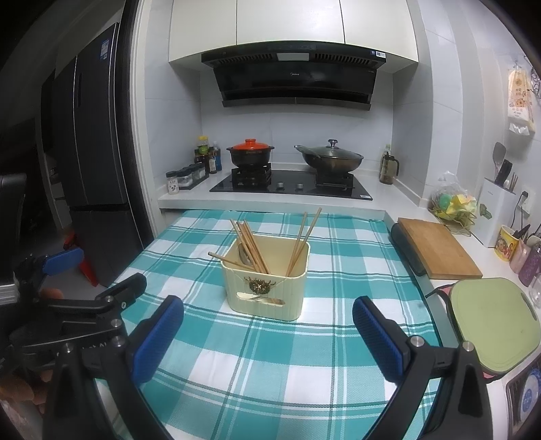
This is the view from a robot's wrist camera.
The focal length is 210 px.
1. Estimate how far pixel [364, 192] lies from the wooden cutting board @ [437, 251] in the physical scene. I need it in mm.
513
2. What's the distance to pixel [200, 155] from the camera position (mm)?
1193
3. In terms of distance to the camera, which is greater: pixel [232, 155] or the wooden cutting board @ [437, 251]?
pixel [232, 155]
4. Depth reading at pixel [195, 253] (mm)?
600
